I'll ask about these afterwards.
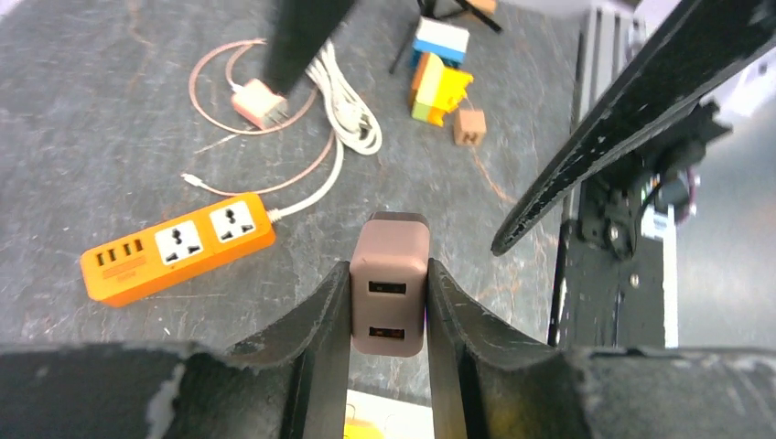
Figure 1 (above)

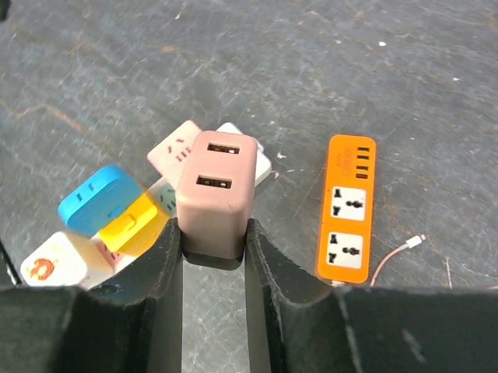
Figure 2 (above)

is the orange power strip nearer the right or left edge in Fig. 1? left
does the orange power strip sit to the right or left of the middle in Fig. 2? right
